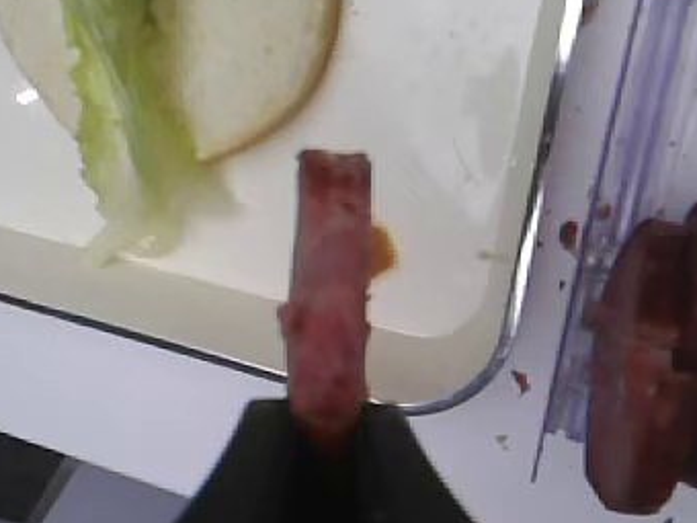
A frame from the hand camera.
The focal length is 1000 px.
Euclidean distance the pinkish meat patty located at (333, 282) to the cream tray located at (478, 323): 14.1 centimeters
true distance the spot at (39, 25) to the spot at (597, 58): 14.0 centimeters
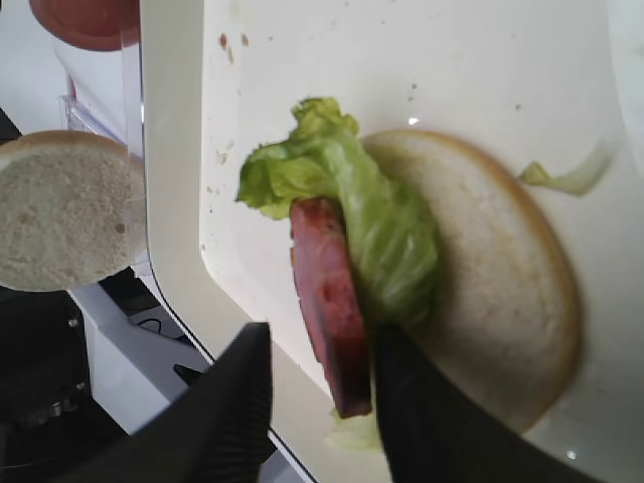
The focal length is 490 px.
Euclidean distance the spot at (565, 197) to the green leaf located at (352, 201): 4.8 centimeters
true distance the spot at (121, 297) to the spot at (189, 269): 17.7 centimeters
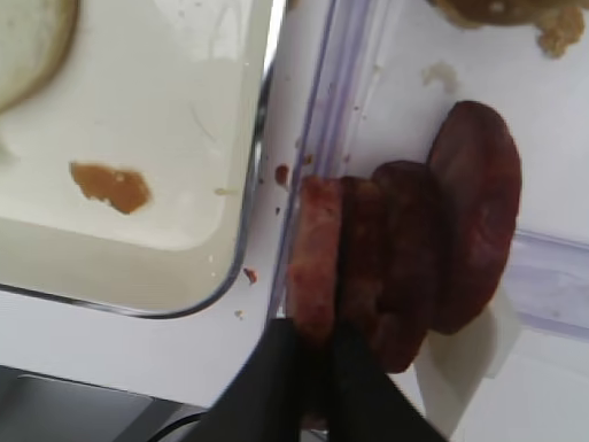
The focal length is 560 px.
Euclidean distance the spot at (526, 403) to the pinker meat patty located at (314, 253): 14.2 centimeters
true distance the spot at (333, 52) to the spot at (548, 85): 6.2 centimeters
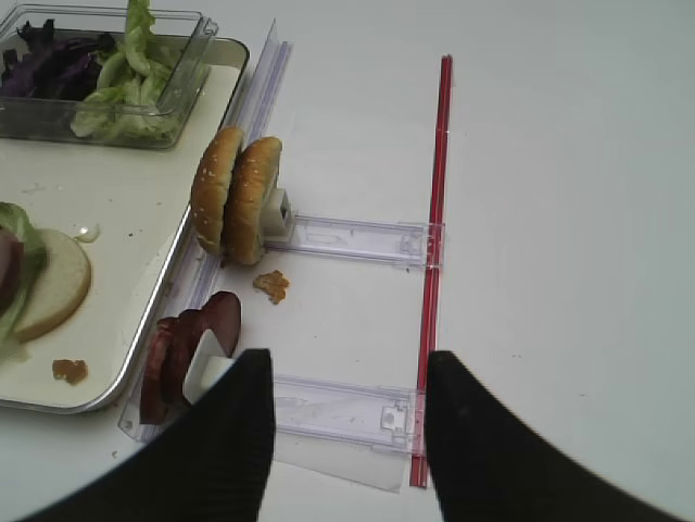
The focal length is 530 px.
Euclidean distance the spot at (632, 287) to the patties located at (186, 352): 30.1 centimeters
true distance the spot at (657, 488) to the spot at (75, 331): 37.5 centimeters
